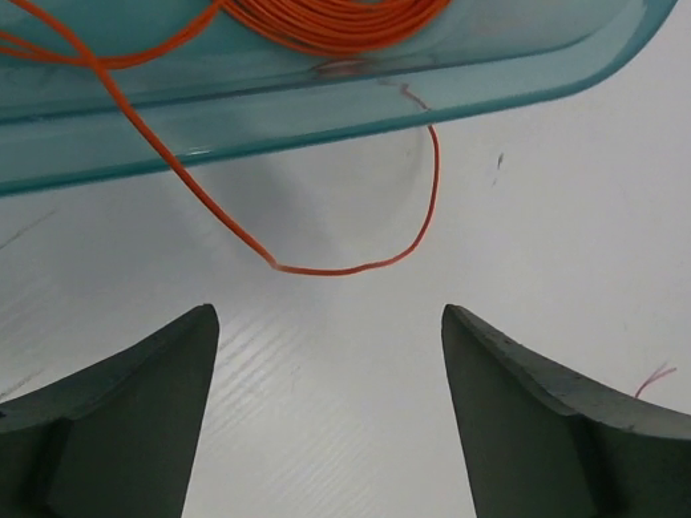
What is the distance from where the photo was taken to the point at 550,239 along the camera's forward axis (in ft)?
0.879

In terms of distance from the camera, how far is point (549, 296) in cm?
27.2

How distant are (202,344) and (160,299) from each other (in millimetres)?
67

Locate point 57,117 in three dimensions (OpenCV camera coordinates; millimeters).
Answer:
(-59, -29, 104)

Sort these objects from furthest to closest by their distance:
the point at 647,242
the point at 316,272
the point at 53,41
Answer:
the point at 647,242, the point at 316,272, the point at 53,41

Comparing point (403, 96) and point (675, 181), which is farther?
point (675, 181)

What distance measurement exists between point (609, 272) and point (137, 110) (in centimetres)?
26.4

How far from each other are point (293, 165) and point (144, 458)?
0.447 ft

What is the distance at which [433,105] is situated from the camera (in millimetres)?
135

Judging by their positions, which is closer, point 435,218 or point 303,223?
point 303,223

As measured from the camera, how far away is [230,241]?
0.200 meters

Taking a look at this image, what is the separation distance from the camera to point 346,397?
230 mm

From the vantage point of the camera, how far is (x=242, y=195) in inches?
7.86

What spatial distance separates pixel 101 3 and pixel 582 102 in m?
0.223

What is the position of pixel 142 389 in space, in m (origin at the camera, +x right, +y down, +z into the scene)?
(-0.036, 0.023, 0.092)

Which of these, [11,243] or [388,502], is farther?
[388,502]

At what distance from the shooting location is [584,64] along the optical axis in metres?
0.155

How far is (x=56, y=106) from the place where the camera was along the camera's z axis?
16.8 cm

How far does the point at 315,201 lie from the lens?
21.3cm

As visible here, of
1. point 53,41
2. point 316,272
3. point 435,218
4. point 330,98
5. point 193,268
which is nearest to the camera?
point 330,98

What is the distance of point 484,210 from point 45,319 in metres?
0.189

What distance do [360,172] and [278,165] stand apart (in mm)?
36

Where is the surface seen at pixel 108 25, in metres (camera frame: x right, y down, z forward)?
(-0.079, -0.078, 0.170)
